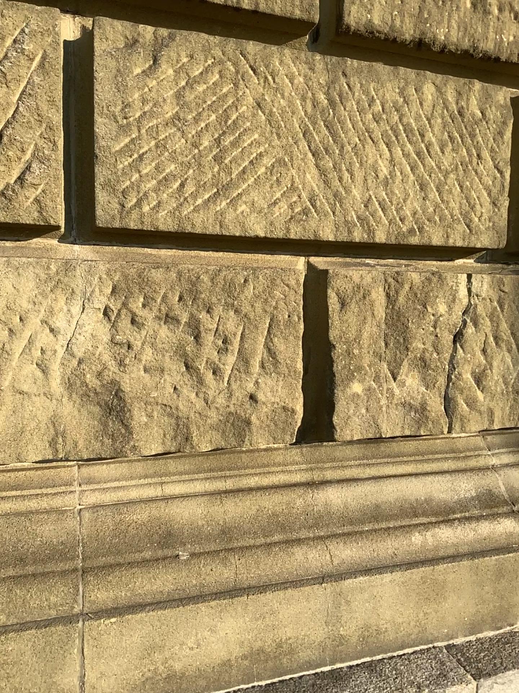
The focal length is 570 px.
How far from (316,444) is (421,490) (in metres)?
0.32

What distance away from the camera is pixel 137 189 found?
126 centimetres

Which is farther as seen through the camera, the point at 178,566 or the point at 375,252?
the point at 375,252

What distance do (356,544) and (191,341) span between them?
642 mm

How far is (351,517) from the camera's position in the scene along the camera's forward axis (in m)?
1.46

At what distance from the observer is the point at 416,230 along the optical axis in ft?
4.90

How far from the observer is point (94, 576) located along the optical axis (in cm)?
121

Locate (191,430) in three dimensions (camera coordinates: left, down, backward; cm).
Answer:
(16, 21, -134)

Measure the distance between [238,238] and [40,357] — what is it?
537 millimetres

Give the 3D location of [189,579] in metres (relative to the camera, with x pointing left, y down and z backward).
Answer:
(0.15, 0.53, -1.26)

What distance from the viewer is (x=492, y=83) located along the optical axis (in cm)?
156

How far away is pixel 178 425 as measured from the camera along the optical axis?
4.36 ft

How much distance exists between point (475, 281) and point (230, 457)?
0.82 metres

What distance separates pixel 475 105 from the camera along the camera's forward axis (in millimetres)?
1536

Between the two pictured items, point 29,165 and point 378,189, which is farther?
point 378,189

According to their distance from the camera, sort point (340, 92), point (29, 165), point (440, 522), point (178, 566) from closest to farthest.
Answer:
point (29, 165)
point (178, 566)
point (340, 92)
point (440, 522)

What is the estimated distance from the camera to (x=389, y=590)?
4.70 ft

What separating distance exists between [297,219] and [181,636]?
98 cm

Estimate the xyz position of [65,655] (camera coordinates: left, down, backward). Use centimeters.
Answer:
(40, 65, -117)

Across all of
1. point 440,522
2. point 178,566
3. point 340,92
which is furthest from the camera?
point 440,522

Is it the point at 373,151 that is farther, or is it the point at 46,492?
the point at 373,151

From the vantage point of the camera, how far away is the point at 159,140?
1.26m

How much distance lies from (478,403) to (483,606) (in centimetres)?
54
